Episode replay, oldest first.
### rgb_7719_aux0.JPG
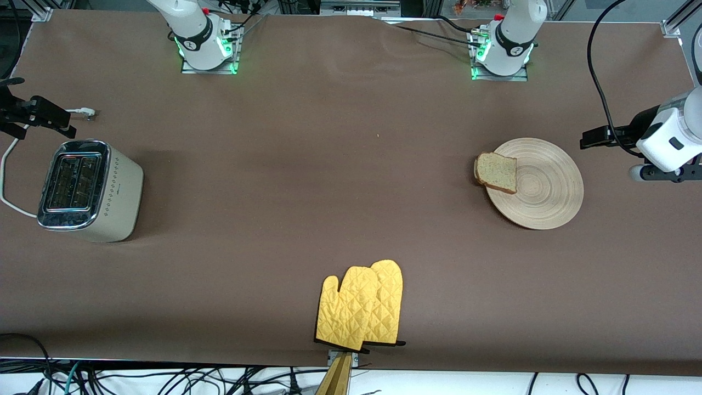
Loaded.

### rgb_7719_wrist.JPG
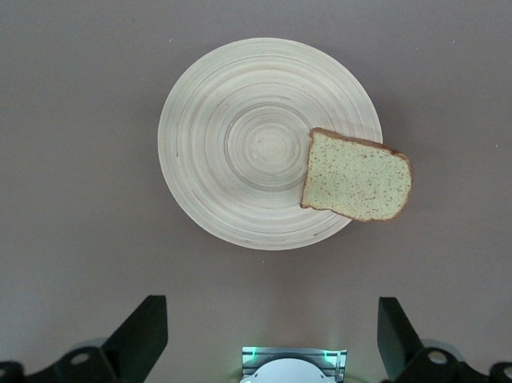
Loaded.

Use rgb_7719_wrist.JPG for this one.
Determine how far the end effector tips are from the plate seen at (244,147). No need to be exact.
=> Approx. 0.36 m
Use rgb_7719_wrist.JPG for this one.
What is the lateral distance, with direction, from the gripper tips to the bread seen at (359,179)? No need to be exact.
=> Right by 0.09 m
